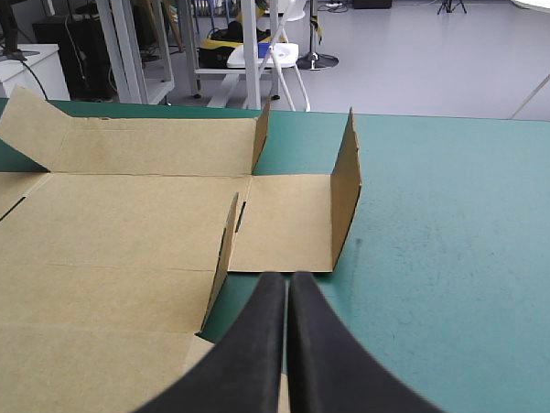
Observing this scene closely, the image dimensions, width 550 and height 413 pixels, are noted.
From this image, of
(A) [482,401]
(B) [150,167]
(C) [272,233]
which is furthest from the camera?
(B) [150,167]

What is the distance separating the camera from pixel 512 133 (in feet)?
2.26

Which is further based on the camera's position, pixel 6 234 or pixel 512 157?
pixel 512 157

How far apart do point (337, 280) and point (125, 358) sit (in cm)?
19.2

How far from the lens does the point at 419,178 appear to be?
582 millimetres

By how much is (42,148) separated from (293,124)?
364 mm

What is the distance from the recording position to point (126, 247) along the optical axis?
0.47 m

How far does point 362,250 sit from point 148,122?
1.137ft

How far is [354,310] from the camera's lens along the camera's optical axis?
396mm

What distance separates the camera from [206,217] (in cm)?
51.5

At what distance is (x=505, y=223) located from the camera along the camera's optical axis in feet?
1.63

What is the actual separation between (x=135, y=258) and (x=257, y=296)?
383 mm

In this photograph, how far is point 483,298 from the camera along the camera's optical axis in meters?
0.41

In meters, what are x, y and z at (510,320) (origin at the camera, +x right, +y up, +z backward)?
(0.197, -0.095, -0.385)

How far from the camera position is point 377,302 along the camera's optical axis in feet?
1.32

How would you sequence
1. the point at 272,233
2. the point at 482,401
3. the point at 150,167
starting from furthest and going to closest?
the point at 150,167 → the point at 272,233 → the point at 482,401

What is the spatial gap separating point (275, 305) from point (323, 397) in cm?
3.3

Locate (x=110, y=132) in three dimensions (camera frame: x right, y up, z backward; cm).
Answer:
(-22.5, 10.2, -61.8)

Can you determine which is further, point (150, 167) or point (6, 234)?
point (150, 167)

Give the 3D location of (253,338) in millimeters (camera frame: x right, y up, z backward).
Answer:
(-4, -25, -86)

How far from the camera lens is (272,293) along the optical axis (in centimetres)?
10.5

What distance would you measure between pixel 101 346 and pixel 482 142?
1.872 feet

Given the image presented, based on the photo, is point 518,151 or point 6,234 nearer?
point 6,234
